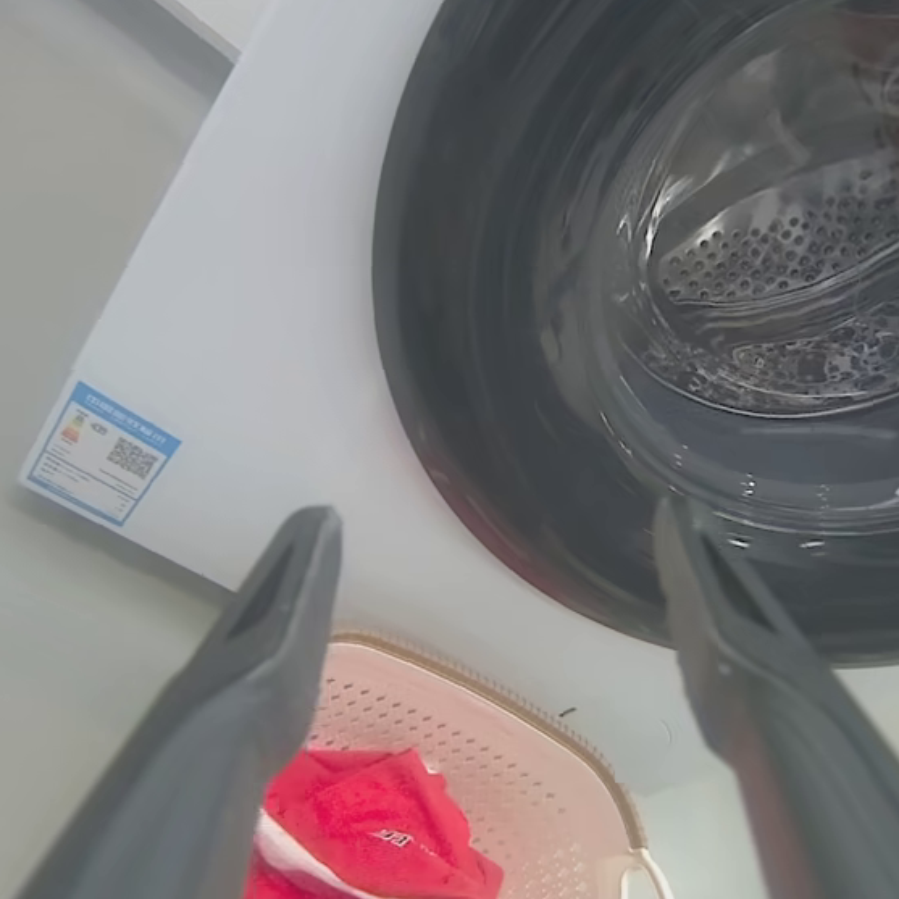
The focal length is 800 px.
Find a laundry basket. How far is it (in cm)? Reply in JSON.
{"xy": [544, 802], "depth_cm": 59.0}
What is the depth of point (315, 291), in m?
0.405
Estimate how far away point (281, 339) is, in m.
0.425
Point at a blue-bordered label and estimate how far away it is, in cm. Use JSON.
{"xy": [105, 452], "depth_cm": 49.0}
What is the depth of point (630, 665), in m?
0.583
